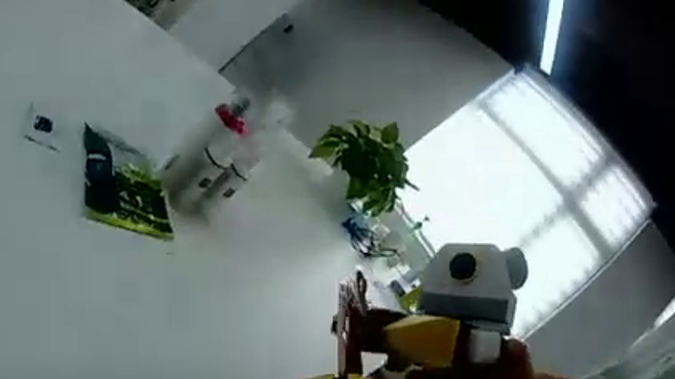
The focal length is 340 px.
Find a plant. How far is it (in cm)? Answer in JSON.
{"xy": [363, 149], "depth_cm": 116.6}
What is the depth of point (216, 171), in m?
0.39
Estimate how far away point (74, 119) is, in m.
0.30
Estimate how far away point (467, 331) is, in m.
0.17
